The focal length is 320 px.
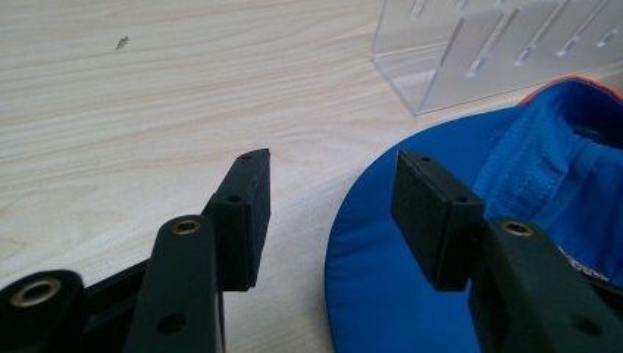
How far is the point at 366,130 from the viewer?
0.200 metres

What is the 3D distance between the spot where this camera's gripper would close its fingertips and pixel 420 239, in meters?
0.035

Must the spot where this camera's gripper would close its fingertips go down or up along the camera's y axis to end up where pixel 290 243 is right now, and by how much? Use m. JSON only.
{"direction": "down", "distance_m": 0.030}

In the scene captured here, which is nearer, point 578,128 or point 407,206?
point 407,206

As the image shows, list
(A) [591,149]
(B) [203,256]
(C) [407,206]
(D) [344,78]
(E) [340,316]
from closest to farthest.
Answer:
(B) [203,256]
(C) [407,206]
(E) [340,316]
(A) [591,149]
(D) [344,78]

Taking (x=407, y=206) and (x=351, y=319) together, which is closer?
(x=407, y=206)

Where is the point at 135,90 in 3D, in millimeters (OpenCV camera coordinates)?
(-112, -55, 203)

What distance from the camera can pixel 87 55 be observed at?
0.218 meters

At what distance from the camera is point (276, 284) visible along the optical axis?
14.3 cm

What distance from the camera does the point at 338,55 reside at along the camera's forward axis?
0.240m

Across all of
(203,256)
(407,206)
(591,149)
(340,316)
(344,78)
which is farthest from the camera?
(344,78)

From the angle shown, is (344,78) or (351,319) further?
(344,78)

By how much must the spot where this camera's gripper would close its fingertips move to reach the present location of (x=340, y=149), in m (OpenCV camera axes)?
(0.007, -0.018, 0.078)

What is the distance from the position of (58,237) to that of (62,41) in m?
0.156

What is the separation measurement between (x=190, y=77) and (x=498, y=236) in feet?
0.677

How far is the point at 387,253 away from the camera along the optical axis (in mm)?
136

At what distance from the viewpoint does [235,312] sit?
13.5 centimetres

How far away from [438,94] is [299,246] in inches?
5.00

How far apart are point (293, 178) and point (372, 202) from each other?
0.185 ft

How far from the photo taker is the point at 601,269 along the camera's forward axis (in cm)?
14.3

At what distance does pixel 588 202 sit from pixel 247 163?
0.171 m

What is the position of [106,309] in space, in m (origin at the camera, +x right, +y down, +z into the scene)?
(-0.042, 0.027, 0.064)

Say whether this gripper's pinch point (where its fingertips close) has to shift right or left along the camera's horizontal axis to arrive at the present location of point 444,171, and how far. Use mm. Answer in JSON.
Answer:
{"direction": "right", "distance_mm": 27}

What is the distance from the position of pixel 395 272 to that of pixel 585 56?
0.741 feet

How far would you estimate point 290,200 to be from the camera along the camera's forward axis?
16.7cm

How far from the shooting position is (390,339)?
129mm

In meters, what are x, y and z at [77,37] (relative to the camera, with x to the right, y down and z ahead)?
(-0.169, -0.100, 0.227)
